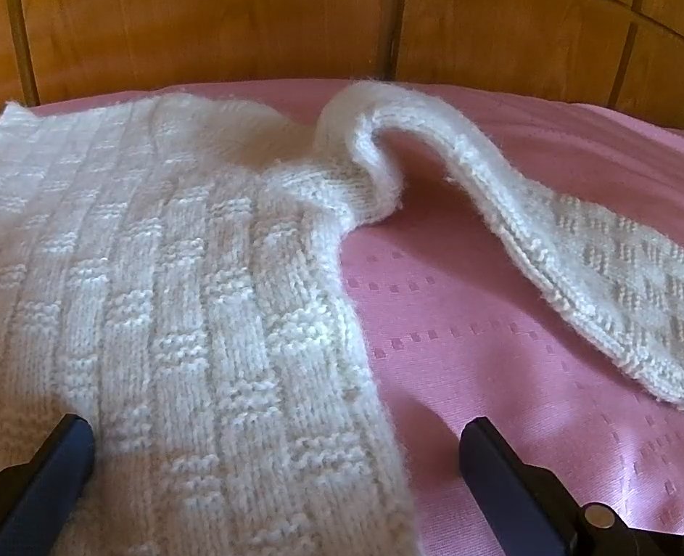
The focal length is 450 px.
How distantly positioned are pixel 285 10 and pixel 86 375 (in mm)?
351

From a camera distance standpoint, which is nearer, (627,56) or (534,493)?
(534,493)

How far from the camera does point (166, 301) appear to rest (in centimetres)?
13.2

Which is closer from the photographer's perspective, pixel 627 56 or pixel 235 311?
pixel 235 311

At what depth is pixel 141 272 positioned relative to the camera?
14.0cm

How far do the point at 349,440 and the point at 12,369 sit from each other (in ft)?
0.337

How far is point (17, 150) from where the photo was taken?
0.200 meters

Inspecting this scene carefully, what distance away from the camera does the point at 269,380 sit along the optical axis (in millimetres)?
115

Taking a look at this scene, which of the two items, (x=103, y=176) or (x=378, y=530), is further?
(x=103, y=176)

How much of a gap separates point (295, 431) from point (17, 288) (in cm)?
11.0

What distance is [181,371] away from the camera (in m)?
0.115

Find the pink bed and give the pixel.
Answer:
(532, 337)

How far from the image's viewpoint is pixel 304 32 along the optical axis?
1.187ft

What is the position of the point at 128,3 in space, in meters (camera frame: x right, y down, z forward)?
(-0.168, -0.234, 0.296)

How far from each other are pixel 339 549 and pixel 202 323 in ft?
0.242

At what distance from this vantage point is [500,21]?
1.299 feet

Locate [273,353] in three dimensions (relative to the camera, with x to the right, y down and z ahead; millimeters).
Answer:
(-19, 21, 121)

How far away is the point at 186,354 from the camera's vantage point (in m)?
0.119
